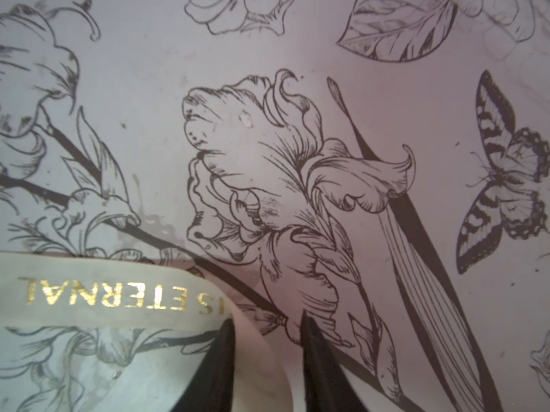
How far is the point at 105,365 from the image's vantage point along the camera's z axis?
0.090 meters

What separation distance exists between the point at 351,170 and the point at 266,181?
0.040 meters

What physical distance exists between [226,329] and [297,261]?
1.52 inches

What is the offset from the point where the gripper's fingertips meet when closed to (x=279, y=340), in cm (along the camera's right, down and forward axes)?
(0.6, 0.7, 0.7)

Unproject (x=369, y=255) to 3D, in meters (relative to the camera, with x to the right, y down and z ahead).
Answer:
(0.044, 0.021, 0.111)

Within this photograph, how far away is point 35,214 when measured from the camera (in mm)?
85

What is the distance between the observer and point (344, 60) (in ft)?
0.355

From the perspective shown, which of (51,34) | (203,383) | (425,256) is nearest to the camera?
(203,383)

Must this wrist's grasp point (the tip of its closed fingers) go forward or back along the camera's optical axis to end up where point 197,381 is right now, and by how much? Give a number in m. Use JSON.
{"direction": "back", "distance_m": 0.030}

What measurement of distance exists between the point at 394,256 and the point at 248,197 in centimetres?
7.4

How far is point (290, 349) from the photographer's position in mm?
104

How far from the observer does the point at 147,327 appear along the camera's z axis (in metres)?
0.093

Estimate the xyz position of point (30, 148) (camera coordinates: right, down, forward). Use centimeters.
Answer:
(-9.3, -2.0, 8.5)

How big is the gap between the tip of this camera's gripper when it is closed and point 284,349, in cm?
1.5

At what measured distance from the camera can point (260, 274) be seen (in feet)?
0.332

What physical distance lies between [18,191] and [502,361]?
23.1cm

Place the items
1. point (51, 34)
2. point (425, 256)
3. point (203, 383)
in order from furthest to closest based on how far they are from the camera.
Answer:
point (425, 256), point (51, 34), point (203, 383)

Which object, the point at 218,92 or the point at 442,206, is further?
the point at 442,206

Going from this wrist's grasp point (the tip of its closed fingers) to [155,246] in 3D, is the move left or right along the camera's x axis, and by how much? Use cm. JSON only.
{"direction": "left", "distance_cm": 4.5}

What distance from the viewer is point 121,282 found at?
0.298 ft

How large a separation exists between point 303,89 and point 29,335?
14.3 cm

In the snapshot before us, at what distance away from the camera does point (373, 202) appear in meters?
0.111

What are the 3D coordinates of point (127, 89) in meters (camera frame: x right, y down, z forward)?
(-0.060, -0.044, 0.091)

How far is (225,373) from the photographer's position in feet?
0.256

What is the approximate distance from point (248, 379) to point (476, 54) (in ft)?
0.605

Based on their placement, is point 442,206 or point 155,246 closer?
point 155,246

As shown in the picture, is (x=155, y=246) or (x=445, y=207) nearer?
(x=155, y=246)
